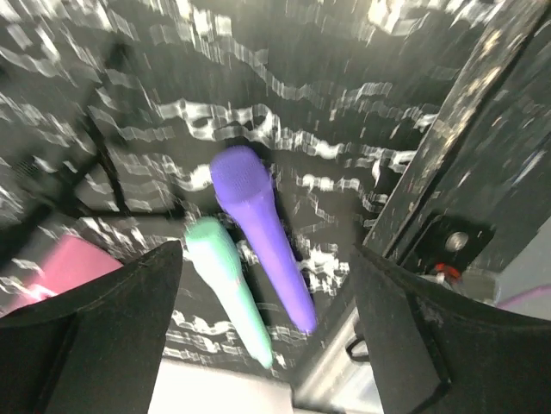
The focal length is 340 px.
Q: depth of the point at (244,147)
A: 11.5 inches
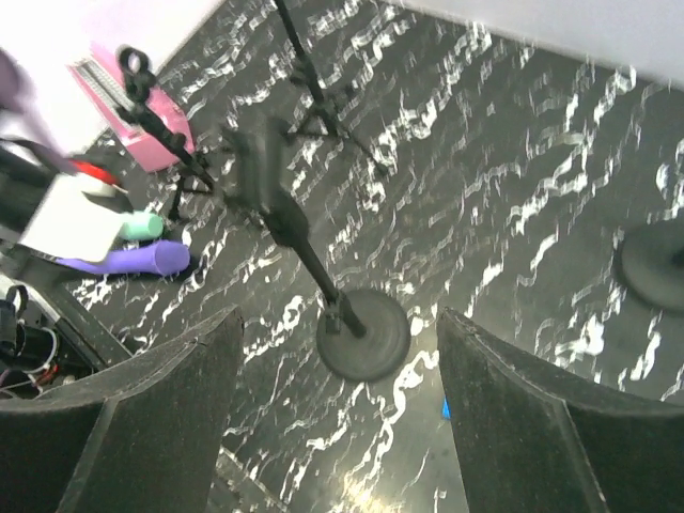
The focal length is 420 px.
Q: depth of the point at (569,306)
A: 18.5 inches
